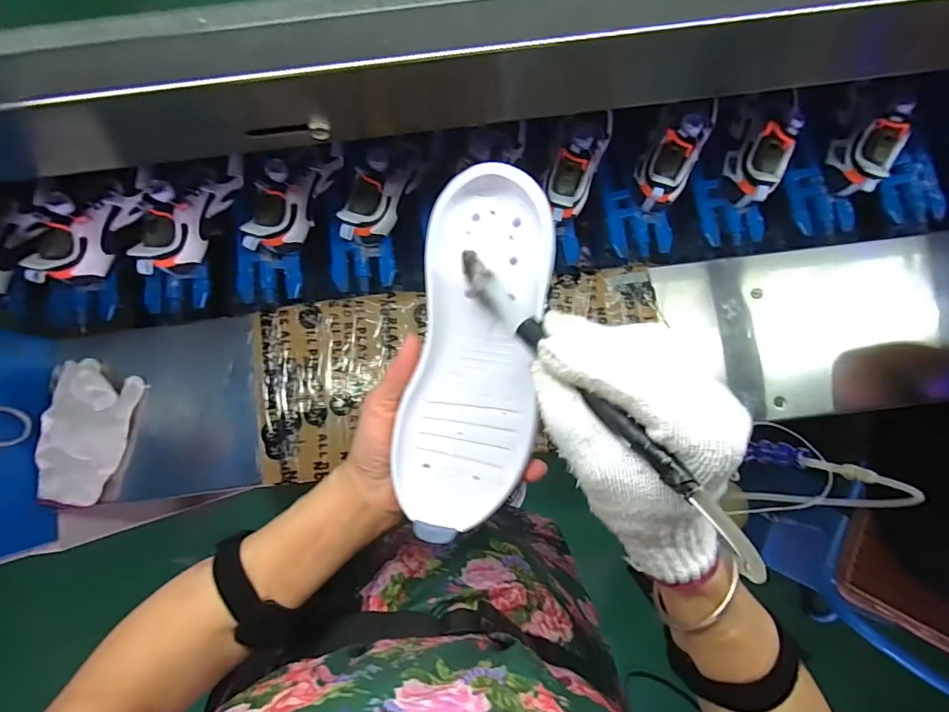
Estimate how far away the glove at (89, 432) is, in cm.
62.5
